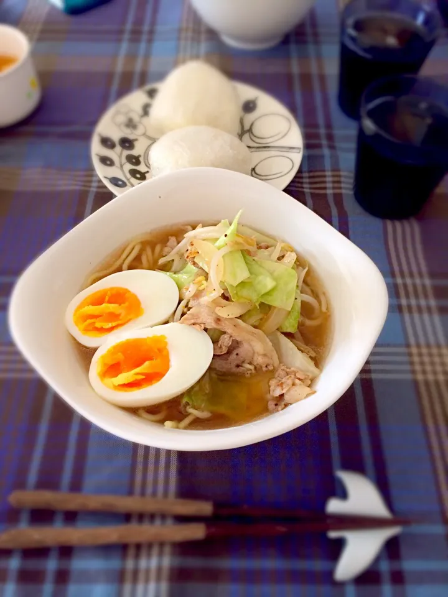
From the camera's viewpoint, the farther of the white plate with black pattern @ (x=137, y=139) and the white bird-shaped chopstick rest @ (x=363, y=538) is the white plate with black pattern.
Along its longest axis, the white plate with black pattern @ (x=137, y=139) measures 15.0 cm.
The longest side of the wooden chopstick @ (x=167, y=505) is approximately 20.6 cm.
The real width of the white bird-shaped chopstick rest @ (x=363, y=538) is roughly 3.9 cm.
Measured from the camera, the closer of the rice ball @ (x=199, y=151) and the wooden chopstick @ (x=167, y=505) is the wooden chopstick.
